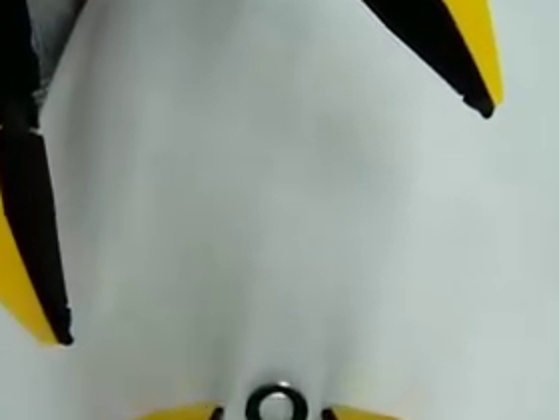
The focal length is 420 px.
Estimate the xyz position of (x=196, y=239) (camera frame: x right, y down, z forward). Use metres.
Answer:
(-0.025, 0.009, 0.128)

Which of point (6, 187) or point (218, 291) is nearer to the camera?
point (6, 187)

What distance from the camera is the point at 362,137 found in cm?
13.5

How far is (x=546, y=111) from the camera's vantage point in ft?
0.46

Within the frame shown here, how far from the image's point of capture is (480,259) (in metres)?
0.13

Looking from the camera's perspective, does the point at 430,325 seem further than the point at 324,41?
No

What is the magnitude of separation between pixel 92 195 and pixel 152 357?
0.06 metres

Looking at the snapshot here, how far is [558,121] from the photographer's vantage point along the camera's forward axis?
139mm

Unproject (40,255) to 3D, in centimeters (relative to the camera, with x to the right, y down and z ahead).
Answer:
(-4.6, 0.8, 7.3)

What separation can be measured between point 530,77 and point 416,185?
0.07 m

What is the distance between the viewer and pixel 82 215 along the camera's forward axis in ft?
0.42

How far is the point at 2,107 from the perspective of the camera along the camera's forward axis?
6.1 cm

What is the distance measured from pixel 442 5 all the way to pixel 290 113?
0.07 metres

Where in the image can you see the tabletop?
(260, 175)

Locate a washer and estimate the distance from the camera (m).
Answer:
(280, 409), 0.116 m

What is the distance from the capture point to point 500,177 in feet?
0.44

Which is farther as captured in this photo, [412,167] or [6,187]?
[412,167]

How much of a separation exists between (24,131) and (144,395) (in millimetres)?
87

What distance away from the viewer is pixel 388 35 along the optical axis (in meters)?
0.14
